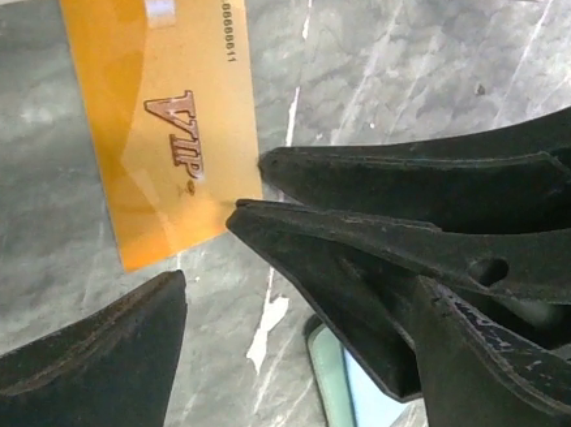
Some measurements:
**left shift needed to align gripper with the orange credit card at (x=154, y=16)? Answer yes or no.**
Yes

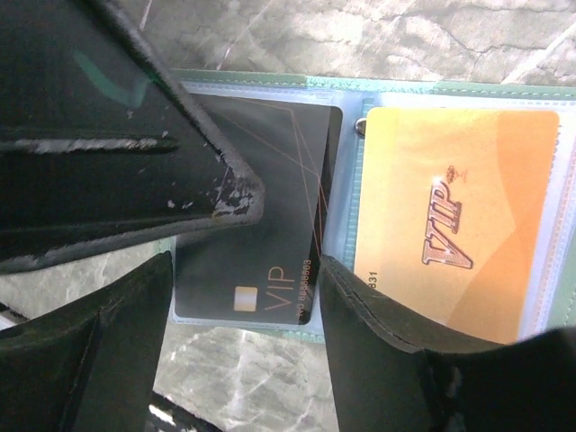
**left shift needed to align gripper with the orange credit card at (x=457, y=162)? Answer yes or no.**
No

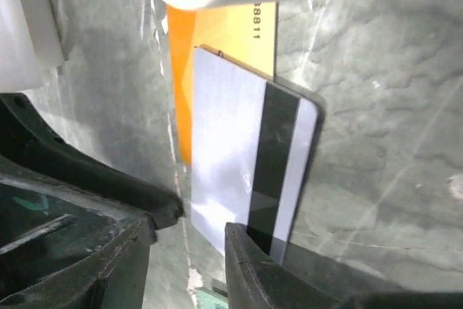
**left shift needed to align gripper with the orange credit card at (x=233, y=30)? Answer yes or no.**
No

